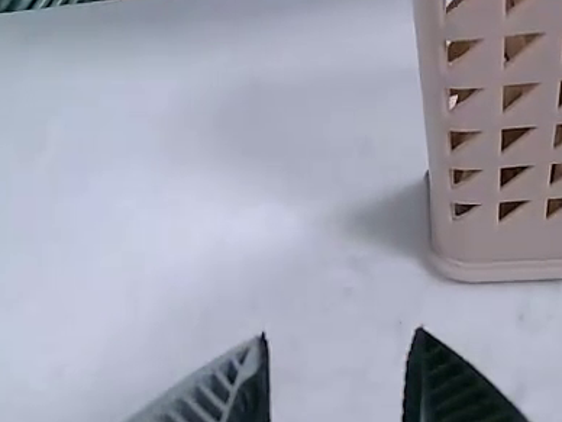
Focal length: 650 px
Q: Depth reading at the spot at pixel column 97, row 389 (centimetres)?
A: ~24.6 centimeters.
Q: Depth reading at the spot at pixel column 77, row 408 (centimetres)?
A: ~24.2 centimeters.
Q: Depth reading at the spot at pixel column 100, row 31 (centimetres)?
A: ~43.2 centimeters.
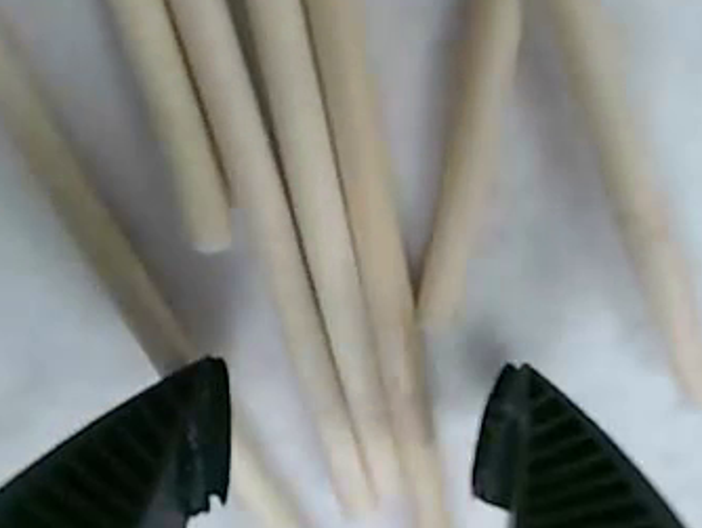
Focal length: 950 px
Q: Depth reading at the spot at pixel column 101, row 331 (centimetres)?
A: ~12.4 centimeters.
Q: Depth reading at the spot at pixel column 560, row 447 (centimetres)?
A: ~11.0 centimeters.
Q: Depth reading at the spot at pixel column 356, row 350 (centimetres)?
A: ~12.7 centimeters.
